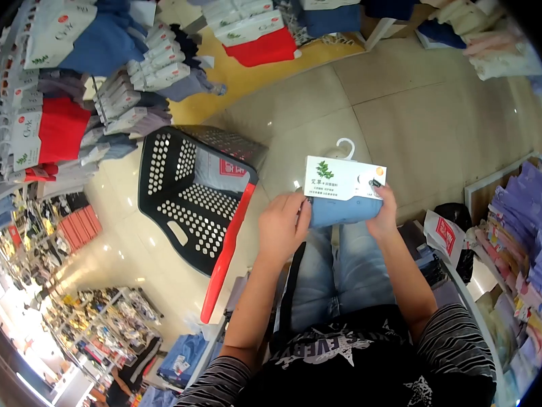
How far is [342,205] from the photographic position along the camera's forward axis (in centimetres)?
30.2

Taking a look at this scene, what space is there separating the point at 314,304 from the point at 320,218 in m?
0.25

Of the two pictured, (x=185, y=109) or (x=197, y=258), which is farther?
(x=185, y=109)

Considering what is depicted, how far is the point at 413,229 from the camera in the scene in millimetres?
882

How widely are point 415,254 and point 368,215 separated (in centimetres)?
61.5

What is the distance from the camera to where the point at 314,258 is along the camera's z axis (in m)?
0.62

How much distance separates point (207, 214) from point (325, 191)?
69.2 cm

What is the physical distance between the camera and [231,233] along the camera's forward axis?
36.4 centimetres

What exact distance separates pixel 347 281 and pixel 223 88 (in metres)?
0.94

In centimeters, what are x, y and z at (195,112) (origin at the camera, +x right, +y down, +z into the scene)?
(-40.1, -49.9, 100.2)

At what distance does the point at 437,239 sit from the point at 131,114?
112.6 centimetres

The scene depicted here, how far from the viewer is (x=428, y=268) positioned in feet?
2.08

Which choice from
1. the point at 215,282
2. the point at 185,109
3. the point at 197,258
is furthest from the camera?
the point at 185,109

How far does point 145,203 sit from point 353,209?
77.4 centimetres

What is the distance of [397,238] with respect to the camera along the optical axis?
0.29 meters

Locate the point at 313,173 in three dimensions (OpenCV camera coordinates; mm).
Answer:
(62, -43, 301)

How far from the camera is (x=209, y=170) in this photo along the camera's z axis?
3.571 ft

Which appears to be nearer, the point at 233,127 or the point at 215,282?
the point at 215,282

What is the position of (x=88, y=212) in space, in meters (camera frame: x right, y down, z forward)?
(-1.783, 0.058, 1.469)

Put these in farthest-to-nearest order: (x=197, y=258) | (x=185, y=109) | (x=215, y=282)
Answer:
(x=185, y=109) → (x=197, y=258) → (x=215, y=282)

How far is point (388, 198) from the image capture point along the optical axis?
275 mm

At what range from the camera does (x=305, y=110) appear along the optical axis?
929 mm
